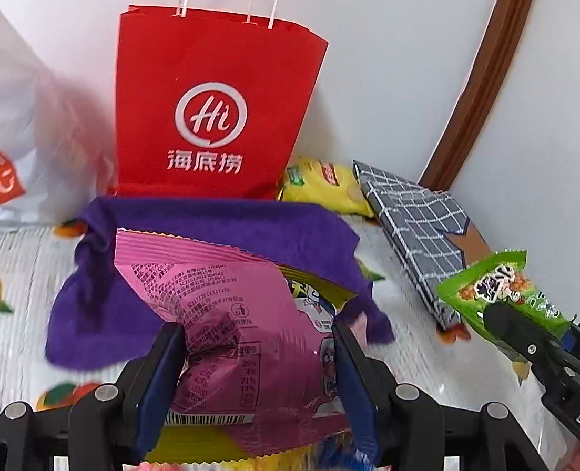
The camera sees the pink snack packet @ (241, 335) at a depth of 9.6 cm.
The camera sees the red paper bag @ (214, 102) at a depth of 33.8 cm.
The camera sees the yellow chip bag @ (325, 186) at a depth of 52.1 cm.
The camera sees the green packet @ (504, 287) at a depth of 16.4 cm.
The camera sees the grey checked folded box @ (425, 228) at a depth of 57.2 cm.
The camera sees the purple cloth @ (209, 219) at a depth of 43.1 cm.
